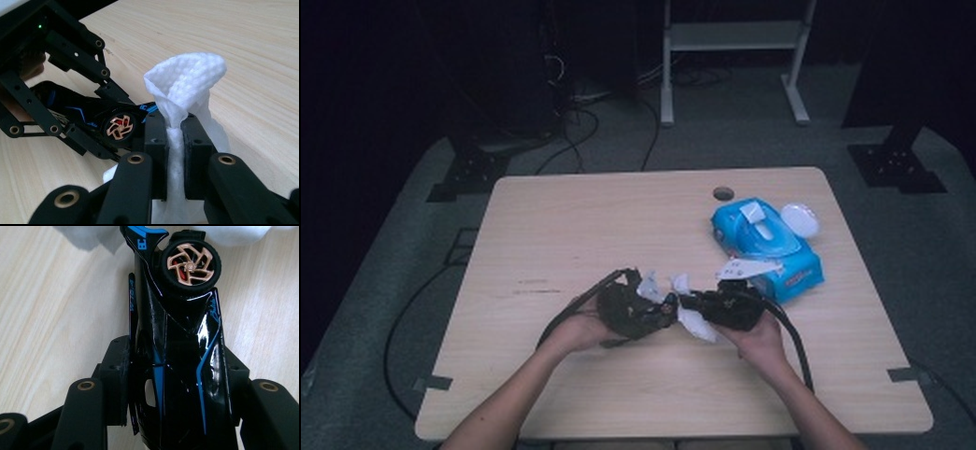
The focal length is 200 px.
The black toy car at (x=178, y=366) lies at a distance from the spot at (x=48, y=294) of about 125 millimeters.
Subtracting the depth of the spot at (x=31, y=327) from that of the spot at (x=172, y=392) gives -78 millimeters.
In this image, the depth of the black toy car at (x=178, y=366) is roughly 69 millimeters.
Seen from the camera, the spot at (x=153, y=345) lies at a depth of 71 millimeters.
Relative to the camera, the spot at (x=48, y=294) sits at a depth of 150 millimeters.
